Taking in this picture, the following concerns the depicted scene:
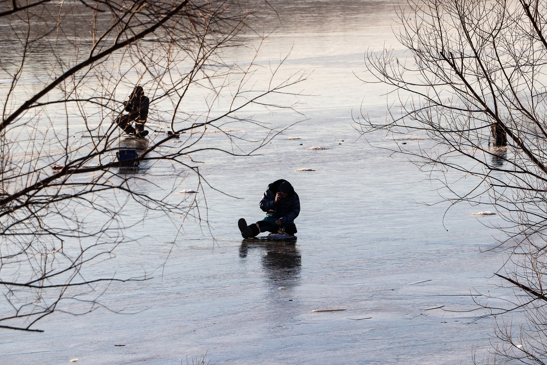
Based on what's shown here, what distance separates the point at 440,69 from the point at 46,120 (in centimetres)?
2861

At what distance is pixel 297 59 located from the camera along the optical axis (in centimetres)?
7133

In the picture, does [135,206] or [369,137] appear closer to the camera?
[135,206]

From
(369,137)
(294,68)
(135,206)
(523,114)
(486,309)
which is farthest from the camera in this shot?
(294,68)

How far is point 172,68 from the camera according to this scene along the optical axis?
10.9 m

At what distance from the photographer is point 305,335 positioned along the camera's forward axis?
53.5ft

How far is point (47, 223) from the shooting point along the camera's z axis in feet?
80.3

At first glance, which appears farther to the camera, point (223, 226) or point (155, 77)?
point (223, 226)

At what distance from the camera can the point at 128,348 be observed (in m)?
15.9

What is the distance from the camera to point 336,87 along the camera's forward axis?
57790mm

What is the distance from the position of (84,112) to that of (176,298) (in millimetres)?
9556

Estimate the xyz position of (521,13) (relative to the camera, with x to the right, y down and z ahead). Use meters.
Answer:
(2.51, -1.71, 16.21)

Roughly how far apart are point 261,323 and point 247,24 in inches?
271

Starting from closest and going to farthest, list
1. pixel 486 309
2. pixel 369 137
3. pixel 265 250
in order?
1. pixel 486 309
2. pixel 265 250
3. pixel 369 137

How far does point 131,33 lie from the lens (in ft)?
31.2

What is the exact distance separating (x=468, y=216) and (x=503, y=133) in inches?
363

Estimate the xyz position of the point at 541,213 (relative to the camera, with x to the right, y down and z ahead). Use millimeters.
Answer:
(4286, 490, 25638)

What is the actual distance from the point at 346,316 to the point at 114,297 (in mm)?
3054

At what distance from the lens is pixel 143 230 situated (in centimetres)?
2456

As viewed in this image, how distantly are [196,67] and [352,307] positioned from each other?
8.53 m

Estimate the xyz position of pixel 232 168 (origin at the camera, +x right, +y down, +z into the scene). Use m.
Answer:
(-0.86, -0.29, 34.22)

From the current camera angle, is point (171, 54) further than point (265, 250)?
No

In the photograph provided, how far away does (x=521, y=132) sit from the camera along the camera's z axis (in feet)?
51.4
